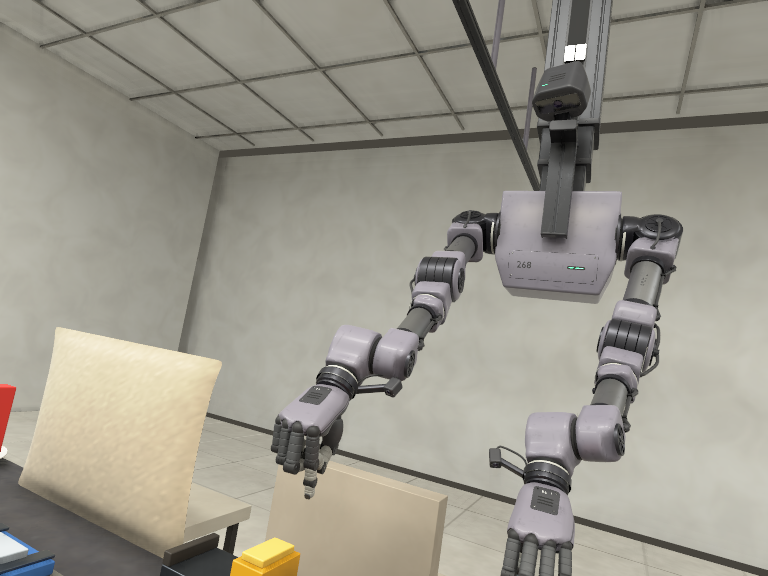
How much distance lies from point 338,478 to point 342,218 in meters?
4.489

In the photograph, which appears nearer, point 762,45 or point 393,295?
point 762,45

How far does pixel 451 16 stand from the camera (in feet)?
10.301

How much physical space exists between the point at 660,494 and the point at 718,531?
1.348 feet

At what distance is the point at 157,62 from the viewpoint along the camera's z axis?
4296mm

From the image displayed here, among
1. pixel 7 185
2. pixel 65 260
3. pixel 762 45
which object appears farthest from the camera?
pixel 65 260

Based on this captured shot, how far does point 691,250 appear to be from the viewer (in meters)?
3.840

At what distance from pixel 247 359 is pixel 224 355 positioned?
0.377 m

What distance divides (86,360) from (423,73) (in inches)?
142.89

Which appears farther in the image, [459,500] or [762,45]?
[459,500]

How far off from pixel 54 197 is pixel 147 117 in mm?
1406

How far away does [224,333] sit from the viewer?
589.8 cm

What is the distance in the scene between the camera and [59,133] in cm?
451.3

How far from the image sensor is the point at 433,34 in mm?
3343

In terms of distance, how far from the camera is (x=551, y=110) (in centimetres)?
111.4

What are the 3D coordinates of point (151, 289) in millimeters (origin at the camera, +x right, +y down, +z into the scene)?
(-2734, 18, 5523)

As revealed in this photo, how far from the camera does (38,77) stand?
4.319 metres

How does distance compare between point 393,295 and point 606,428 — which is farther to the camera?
point 393,295

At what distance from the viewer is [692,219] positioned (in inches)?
152.64

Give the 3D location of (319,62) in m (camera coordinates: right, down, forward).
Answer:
(-0.535, -1.872, 3.900)

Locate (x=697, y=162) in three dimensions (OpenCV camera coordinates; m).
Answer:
(2.627, -1.052, 3.937)

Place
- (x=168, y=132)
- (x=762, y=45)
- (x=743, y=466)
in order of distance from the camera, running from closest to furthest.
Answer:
1. (x=762, y=45)
2. (x=743, y=466)
3. (x=168, y=132)

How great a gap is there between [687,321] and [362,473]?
11.852 feet
